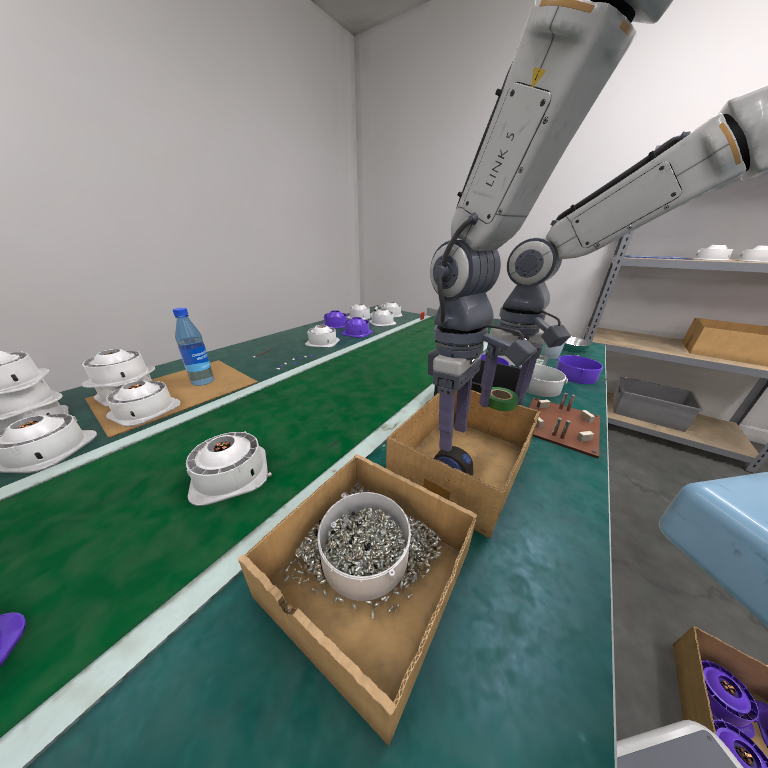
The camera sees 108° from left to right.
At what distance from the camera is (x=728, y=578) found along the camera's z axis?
0.535ft

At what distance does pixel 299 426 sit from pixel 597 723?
0.62 metres

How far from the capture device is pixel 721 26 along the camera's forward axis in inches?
54.66

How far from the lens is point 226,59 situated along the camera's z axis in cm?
170.7

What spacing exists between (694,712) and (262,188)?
3228 mm

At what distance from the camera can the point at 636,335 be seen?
1.94 metres

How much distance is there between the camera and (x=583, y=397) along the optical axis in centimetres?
82.2

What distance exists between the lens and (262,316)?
93.45 inches

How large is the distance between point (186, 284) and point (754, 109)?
2.36 m

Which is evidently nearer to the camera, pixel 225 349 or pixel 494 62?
pixel 225 349

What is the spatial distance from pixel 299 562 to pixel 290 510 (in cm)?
9.3

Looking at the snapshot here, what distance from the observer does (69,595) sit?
350 millimetres

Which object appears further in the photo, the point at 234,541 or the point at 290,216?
the point at 290,216

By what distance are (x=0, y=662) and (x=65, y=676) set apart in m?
0.08

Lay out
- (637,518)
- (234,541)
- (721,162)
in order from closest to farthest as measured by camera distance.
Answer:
(721,162), (234,541), (637,518)

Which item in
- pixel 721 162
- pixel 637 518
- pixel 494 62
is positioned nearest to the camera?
pixel 721 162

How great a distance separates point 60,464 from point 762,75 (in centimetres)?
315.2

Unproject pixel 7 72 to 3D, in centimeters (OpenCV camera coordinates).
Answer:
(-156.4, -129.4, 114.6)

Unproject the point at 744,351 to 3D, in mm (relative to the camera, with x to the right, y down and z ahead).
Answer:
(1958, -177, 1499)

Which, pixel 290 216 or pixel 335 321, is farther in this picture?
pixel 290 216

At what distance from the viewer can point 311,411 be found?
73.1cm

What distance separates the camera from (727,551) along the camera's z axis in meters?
0.16

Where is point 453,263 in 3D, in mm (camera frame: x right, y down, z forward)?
(78, -135, 309)
